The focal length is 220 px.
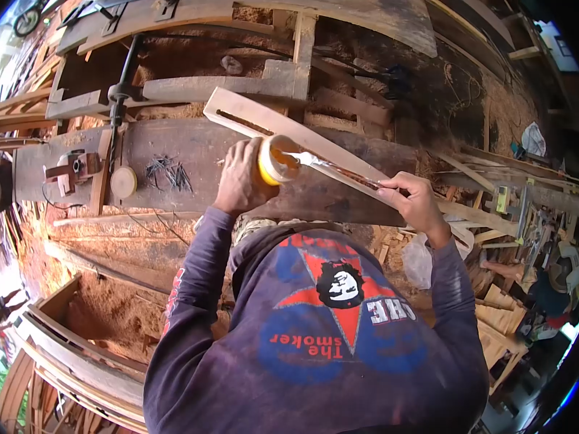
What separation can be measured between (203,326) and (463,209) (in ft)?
4.574

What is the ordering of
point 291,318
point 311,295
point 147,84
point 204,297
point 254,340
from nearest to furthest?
point 254,340
point 291,318
point 311,295
point 204,297
point 147,84

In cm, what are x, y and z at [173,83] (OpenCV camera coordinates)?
(-33.4, -39.9, 50.3)

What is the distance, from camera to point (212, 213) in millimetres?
385

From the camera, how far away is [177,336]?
0.820 feet

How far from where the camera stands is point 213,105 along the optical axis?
48.7cm

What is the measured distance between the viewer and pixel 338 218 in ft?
2.293

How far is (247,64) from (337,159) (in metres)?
1.013

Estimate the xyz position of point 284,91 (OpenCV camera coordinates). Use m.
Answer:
(-0.010, -0.354, 0.553)

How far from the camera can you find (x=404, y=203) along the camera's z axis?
33.5 centimetres

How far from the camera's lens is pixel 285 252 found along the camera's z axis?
0.404 meters

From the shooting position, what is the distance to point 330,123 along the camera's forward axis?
1.219 metres

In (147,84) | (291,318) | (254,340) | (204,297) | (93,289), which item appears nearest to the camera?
(254,340)

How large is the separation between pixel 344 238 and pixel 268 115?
0.351 meters

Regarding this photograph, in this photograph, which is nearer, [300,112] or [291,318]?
[291,318]

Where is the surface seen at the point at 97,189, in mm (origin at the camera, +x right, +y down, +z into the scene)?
(-654, -101, 546)

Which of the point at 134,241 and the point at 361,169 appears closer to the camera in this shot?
the point at 361,169

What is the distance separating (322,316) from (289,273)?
4.80 inches

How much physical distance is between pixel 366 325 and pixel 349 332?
0.023 meters

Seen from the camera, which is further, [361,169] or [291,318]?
[361,169]

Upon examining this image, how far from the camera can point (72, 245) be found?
1.265 metres

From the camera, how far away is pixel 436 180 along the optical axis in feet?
5.295

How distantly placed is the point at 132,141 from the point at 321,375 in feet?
2.526
